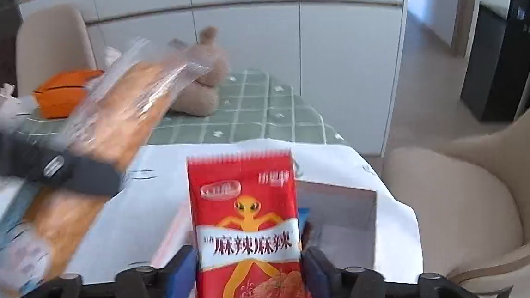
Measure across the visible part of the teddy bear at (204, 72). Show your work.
True size: about 15.3 cm
Edge pixels: (192, 115), (217, 29)
Size in the image = sqrt((217 - 192)^2 + (115 - 29)^2) = 90 px
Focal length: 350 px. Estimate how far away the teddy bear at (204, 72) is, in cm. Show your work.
Distance = focal length * true size / size in the image = 350 * 15.3 / 90 = 59.5 cm
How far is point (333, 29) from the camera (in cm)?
122.5
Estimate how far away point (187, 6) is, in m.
1.21
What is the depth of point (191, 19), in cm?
124.5
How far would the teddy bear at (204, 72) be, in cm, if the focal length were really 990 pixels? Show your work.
Distance = focal length * true size / size in the image = 990 * 15.3 / 90 = 168.3 cm
